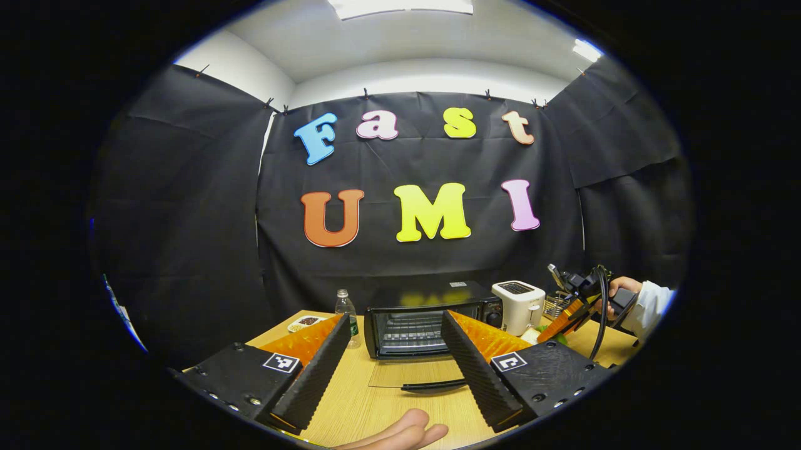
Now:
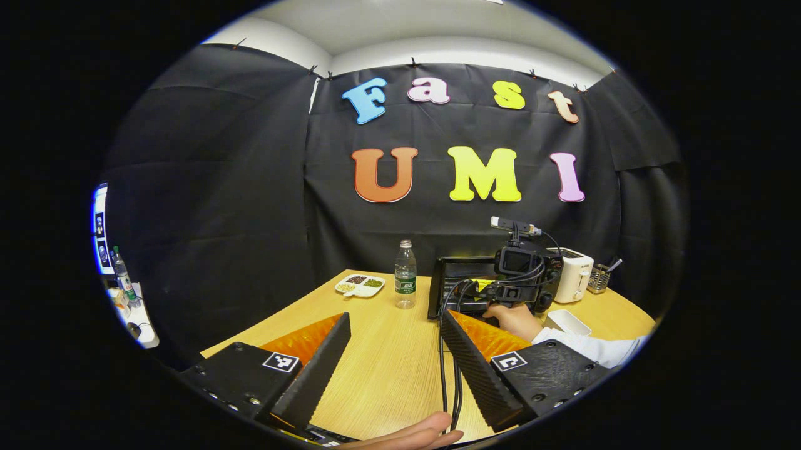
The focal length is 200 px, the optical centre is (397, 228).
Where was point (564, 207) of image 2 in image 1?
[517, 236]
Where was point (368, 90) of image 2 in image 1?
[319, 127]
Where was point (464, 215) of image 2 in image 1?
[412, 255]
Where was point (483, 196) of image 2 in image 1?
[430, 235]
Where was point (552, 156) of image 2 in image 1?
[503, 185]
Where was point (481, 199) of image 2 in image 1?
[429, 238]
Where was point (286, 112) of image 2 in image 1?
[241, 152]
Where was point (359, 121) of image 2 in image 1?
[309, 162]
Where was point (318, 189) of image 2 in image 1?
[270, 231]
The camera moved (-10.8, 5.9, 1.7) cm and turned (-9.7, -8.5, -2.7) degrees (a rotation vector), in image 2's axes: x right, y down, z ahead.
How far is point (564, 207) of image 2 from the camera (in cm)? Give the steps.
Same point in image 1: (517, 236)
Lens distortion: too large to triangulate
Estimated depth ≈ 72.3 cm
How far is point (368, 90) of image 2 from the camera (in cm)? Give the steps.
Same point in image 1: (319, 127)
Lens distortion: too large to triangulate
Estimated depth ≈ 89.5 cm
